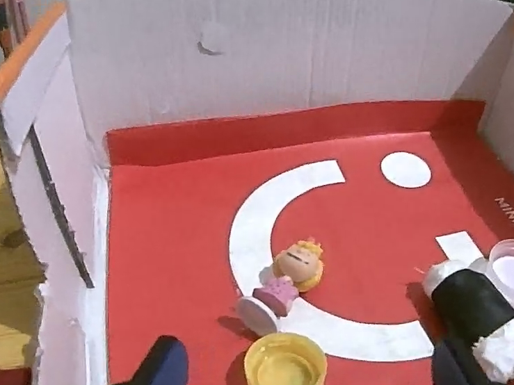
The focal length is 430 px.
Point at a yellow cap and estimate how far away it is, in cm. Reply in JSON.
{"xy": [286, 365], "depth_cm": 15.6}
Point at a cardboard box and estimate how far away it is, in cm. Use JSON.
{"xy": [275, 43], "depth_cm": 22.1}
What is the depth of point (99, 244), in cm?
19.9
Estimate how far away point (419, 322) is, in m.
0.186
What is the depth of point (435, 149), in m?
0.280
